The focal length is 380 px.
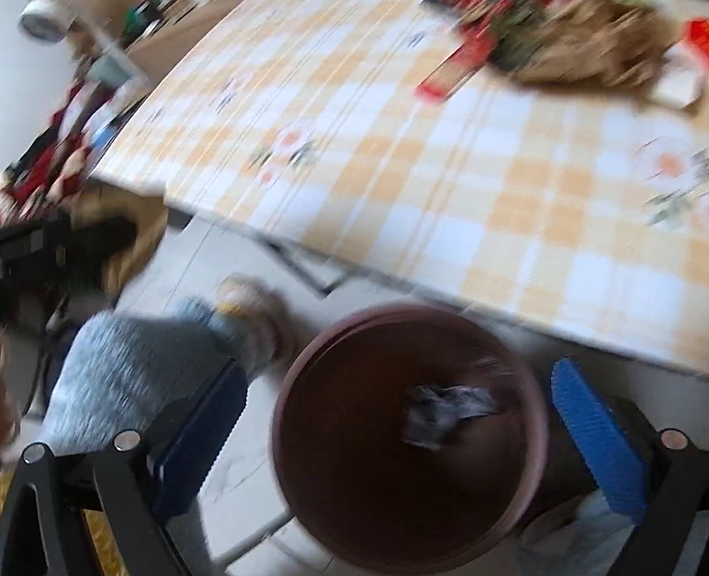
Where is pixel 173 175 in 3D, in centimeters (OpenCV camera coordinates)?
(-19.6, -11.3, 36.2)

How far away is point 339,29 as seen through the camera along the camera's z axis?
0.353 meters

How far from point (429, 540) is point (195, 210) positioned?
378 millimetres

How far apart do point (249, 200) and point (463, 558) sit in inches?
13.18

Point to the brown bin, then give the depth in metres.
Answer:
(407, 441), 0.497 metres

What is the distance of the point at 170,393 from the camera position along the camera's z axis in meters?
0.384

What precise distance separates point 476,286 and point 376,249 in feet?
0.201

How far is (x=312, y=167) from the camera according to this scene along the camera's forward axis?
0.266 metres

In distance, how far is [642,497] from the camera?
51mm

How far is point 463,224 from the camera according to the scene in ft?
0.643

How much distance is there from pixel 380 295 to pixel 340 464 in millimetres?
407

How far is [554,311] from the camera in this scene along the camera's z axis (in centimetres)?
15.8

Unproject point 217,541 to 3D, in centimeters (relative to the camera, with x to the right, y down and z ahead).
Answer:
(-34.1, 60.0, 71.9)

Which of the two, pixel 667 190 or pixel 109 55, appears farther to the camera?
pixel 109 55

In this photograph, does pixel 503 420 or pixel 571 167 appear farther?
pixel 503 420

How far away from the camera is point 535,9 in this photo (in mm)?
163

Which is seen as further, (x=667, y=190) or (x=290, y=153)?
(x=290, y=153)

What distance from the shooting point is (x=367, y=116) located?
264mm
